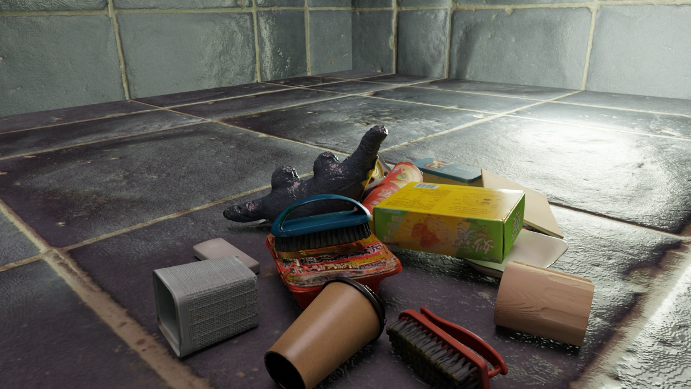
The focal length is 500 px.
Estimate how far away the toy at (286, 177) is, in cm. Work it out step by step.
Opposite edges: (223, 215), (380, 148)
Real size across the line of sight ≈ 31.2 cm
Size in the image = sqrt((380 - 223)^2 + (215 - 148)^2) = 171 px
Distance = focal length * real size / size in the image = 500 * 31.2 / 171 = 91.2 cm
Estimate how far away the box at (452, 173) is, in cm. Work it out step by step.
Opposite edges: (413, 163), (481, 169)
Real size across the line of sight ≈ 15.5 cm
Size in the image = sqrt((481 - 413)^2 + (169 - 163)^2) = 68 px
Distance = focal length * real size / size in the image = 500 * 15.5 / 68 = 114.0 cm
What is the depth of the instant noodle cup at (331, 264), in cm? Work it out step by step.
Opposite edges: (276, 267), (402, 269)
Real size across the line of sight ≈ 18.6 cm
Size in the image = sqrt((402 - 276)^2 + (269 - 267)^2) = 126 px
Distance = focal length * real size / size in the image = 500 * 18.6 / 126 = 73.8 cm
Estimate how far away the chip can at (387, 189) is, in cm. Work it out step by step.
Opposite edges: (361, 203), (417, 167)
Real size across the line of sight ≈ 12.4 cm
Size in the image = sqrt((417 - 361)^2 + (203 - 167)^2) = 67 px
Distance = focal length * real size / size in the image = 500 * 12.4 / 67 = 92.5 cm
